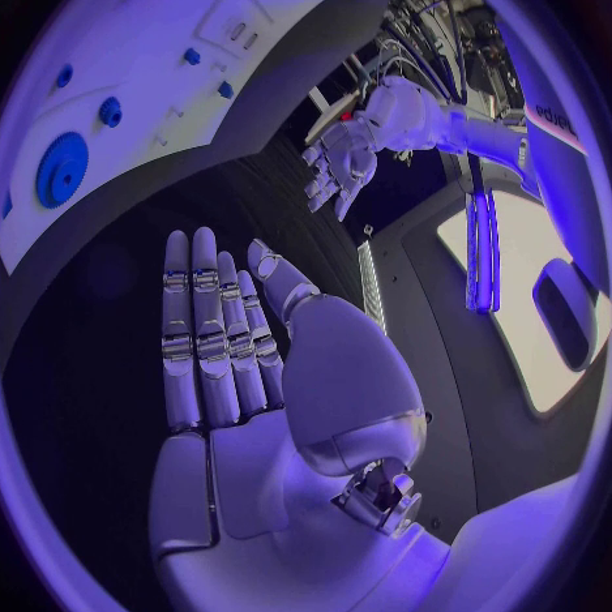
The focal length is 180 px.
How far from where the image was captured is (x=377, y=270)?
2.359 m

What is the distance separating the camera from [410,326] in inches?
64.40

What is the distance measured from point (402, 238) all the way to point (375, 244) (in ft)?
1.522

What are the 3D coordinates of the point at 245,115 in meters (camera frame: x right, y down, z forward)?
(-0.146, -0.383, 0.324)

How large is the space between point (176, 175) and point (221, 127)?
0.131 metres

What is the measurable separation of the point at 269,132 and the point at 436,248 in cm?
222.9

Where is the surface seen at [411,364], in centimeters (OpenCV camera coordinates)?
(98.0, 43.4, 142.9)

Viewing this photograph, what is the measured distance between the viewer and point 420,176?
2.170m

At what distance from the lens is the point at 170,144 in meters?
0.184

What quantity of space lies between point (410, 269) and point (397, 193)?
1147 mm

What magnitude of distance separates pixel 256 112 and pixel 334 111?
1.239 metres

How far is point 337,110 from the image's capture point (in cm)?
111.4

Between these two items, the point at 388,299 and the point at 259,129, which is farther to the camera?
the point at 388,299

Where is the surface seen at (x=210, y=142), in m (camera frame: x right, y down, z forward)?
(-0.212, -0.296, 0.294)

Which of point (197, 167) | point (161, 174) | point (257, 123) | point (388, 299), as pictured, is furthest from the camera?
point (388, 299)

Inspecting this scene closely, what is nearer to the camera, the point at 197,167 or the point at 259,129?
the point at 197,167

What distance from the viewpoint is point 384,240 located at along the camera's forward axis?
2.582m

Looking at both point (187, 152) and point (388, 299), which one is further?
point (388, 299)

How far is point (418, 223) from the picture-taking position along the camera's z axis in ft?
7.474

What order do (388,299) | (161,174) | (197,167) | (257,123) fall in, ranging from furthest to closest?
(388,299), (257,123), (197,167), (161,174)

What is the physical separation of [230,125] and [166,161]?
180mm

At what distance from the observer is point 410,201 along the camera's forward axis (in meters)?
2.432

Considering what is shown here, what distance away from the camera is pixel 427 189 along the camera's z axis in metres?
2.268
